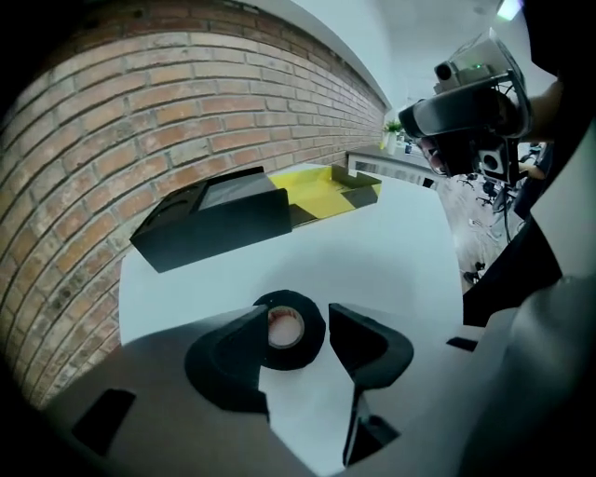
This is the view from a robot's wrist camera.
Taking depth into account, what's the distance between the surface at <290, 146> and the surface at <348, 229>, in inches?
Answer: 20.4
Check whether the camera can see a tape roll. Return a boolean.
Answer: True
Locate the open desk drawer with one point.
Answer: Can't see any open desk drawer.
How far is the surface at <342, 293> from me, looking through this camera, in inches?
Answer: 6.0
